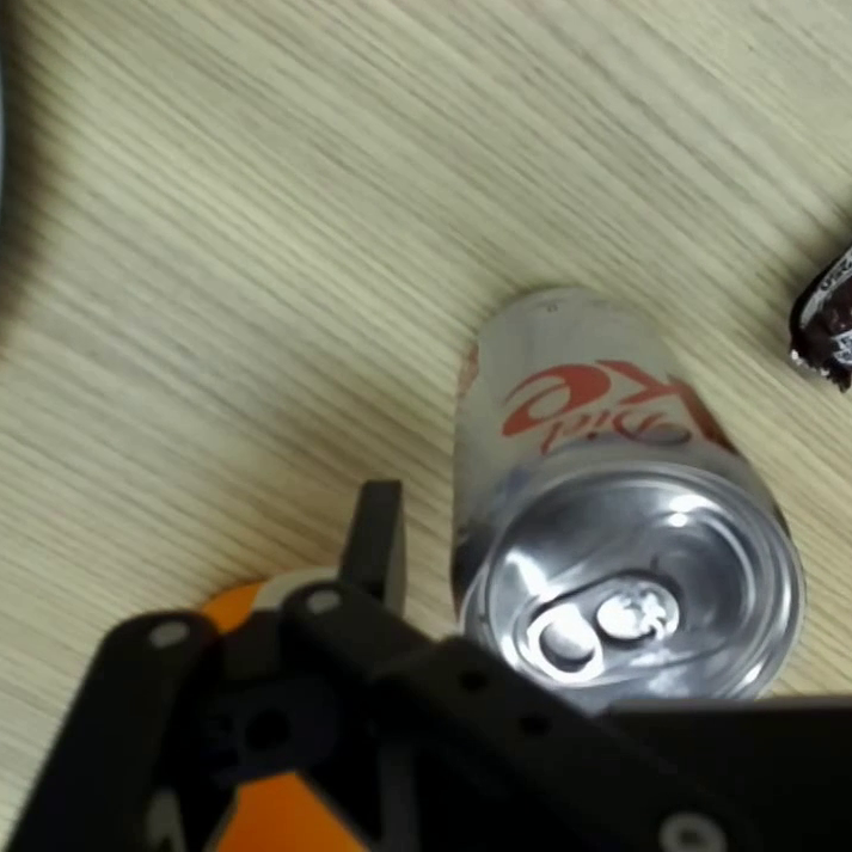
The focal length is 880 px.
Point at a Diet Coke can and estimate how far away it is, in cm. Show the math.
Location: (611, 504)
Opposite edges: (453, 506), (766, 484)
Span in the image = sqrt((766 - 453)**2 + (506 - 484)**2) = 314 px
Real span ~ 5.2 cm
Depth = focal length * real span / span in the image = 880 * 5.2 / 314 = 14.6 cm
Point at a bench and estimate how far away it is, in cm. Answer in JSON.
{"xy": [203, 301], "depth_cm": 22.7}
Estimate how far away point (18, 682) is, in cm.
27.3
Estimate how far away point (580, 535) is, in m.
0.14
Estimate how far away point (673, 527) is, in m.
0.13
